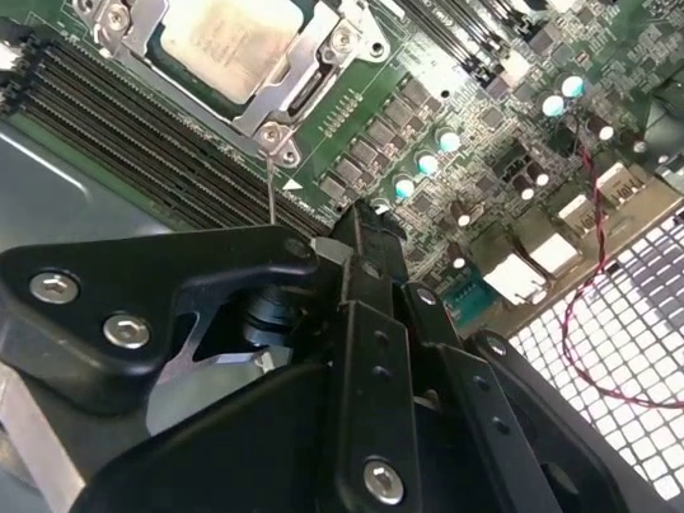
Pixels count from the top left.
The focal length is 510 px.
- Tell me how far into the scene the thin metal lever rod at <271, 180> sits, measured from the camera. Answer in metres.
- 0.217 metres
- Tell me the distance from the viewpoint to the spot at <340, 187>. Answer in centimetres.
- 21.5 centimetres
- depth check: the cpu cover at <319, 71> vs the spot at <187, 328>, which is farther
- the cpu cover at <319, 71>
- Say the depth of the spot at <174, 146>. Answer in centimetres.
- 21.1 centimetres
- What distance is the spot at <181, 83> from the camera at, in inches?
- 7.7 inches
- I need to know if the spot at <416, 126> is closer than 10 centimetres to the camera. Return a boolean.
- false
